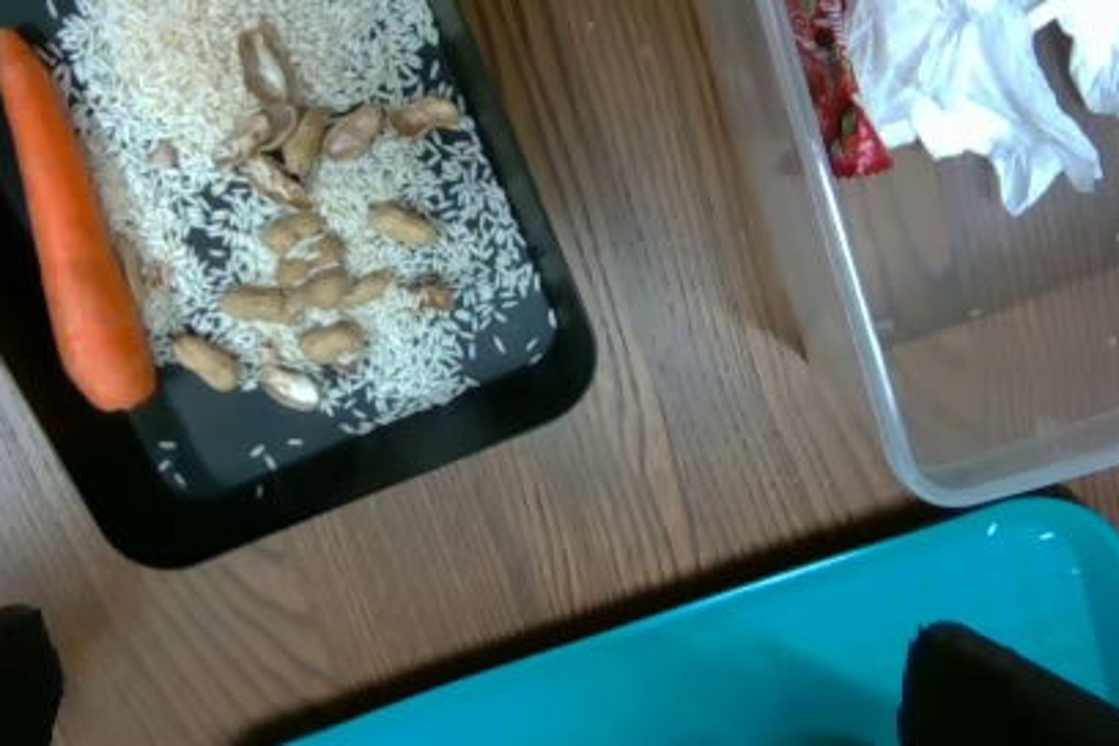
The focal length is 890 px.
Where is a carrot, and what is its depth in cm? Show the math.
Pixel: (100, 327)
Endpoints: (33, 229), (98, 207)
Span in the image = √((98 − 33)² + (229 − 207)²) = 69 px
Physical span ≈ 2.2 cm
Distance from the camera = focal length × physical span / span in the image = 890 × 2.2 / 69 = 28.4 cm
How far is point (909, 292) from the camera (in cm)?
34.2
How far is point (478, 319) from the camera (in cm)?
33.6
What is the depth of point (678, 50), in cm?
31.7
